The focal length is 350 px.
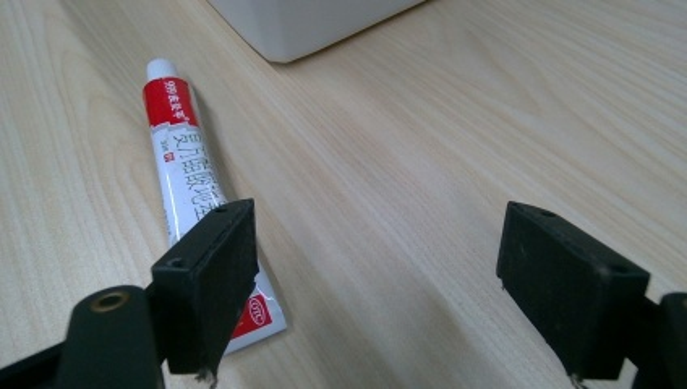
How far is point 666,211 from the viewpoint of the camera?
5.80 inches

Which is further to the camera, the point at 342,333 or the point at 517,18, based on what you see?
the point at 517,18

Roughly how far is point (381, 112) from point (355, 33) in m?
0.061

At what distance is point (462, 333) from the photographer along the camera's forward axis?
122mm

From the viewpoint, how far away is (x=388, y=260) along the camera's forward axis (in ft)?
0.444

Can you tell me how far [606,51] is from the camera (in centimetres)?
19.8

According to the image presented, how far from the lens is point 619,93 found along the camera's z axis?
18.1 centimetres

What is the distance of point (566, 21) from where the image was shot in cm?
21.1

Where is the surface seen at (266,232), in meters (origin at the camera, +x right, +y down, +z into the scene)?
(-0.030, 0.015, 0.140)

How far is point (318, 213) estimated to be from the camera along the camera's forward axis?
5.71 inches

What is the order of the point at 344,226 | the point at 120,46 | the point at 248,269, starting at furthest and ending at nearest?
1. the point at 120,46
2. the point at 344,226
3. the point at 248,269

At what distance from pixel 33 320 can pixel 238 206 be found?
98 millimetres

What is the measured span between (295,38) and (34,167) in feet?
0.433

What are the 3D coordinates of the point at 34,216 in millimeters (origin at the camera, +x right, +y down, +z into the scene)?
(-126, 9, 143)

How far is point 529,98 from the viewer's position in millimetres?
179

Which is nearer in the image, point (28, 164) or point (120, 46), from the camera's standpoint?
point (28, 164)

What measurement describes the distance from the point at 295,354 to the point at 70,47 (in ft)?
0.675

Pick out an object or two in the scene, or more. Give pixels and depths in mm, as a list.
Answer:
- tube [182,153]: 137 mm
